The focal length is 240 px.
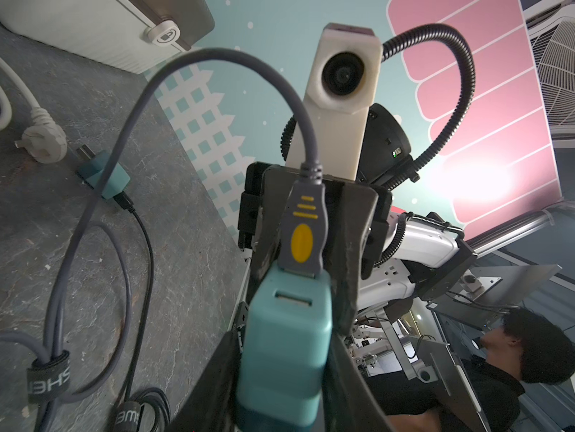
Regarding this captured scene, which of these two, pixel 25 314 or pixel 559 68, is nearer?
pixel 25 314

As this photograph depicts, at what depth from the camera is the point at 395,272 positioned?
41.6 cm

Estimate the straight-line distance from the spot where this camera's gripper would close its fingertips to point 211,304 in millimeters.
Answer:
380

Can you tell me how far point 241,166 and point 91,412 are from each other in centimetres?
57.3

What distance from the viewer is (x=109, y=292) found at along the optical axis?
0.823ft

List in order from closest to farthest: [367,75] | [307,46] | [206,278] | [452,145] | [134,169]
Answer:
[367,75] → [134,169] → [206,278] → [307,46] → [452,145]

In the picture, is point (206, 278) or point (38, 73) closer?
point (38, 73)

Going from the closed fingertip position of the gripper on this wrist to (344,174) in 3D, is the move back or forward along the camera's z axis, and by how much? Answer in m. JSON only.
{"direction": "forward", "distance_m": 0.062}

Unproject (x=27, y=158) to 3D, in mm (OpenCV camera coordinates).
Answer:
(-257, -53, 225)

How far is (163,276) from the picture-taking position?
13.56 inches

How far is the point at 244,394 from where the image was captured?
0.08 meters

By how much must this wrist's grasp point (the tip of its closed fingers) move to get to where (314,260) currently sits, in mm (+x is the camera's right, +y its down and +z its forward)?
(14, -32, -4)

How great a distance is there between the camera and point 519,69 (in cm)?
64.6

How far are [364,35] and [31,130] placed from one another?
11.84 inches

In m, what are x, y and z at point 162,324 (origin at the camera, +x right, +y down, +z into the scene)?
(-0.161, 0.129, 0.304)

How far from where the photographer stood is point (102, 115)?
0.36 meters

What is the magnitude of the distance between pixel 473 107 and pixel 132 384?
0.89 m

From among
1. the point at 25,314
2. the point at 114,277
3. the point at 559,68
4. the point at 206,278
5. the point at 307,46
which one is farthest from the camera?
the point at 559,68

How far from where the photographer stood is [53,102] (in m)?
0.28

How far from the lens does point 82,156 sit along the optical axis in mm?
278

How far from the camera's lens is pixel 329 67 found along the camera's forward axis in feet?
0.43

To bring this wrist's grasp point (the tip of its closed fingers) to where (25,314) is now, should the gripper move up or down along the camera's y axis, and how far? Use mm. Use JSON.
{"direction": "down", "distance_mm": 22}

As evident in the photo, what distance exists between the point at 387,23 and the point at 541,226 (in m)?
0.69

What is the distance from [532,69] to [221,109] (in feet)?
2.72

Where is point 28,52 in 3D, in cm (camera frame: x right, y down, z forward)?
(-31.7, -18.6, 27.6)

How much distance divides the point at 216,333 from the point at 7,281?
29.3 cm

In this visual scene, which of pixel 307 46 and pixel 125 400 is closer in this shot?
pixel 125 400
